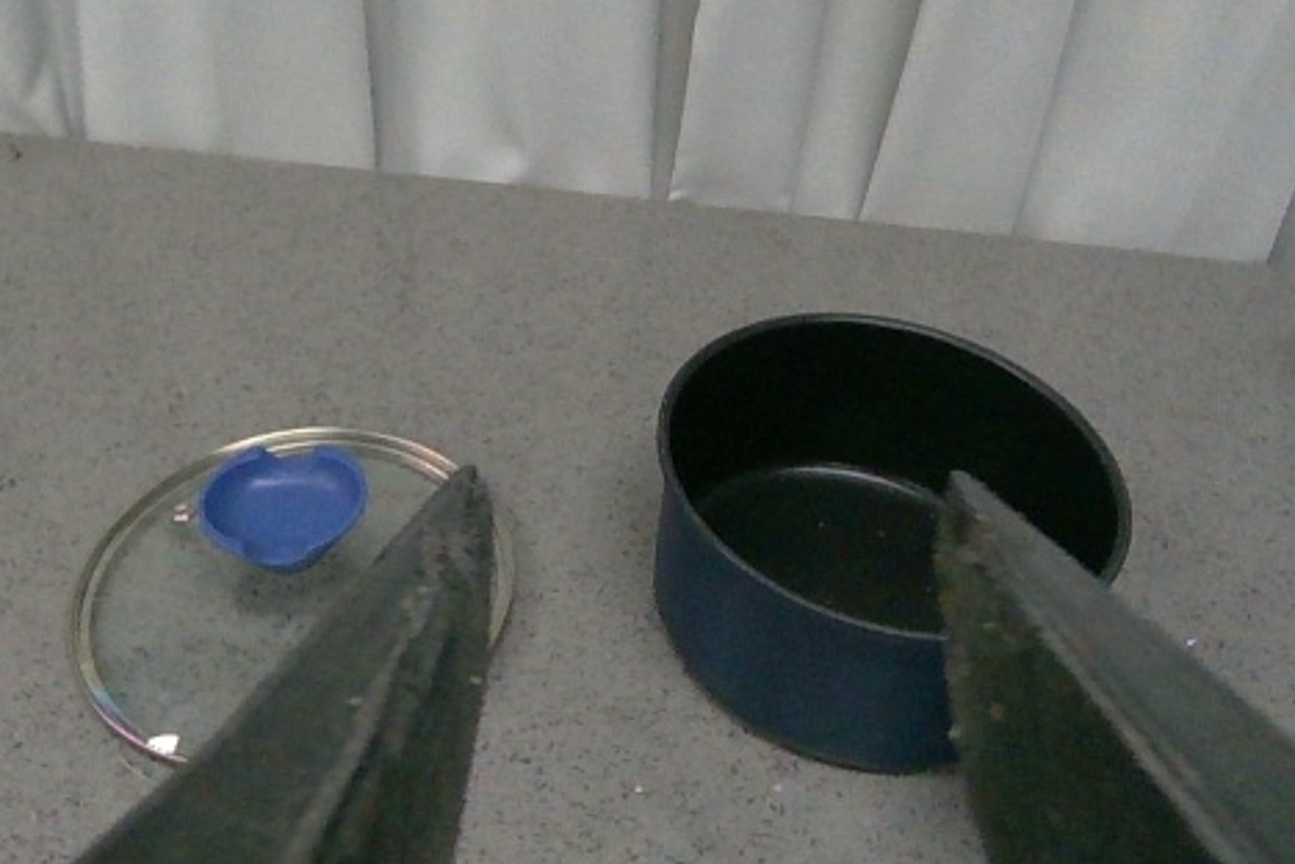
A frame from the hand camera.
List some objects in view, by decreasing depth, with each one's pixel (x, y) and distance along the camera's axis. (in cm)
dark blue pot: [806, 461]; 50.2 cm
glass pot lid: [172, 632]; 41.8 cm

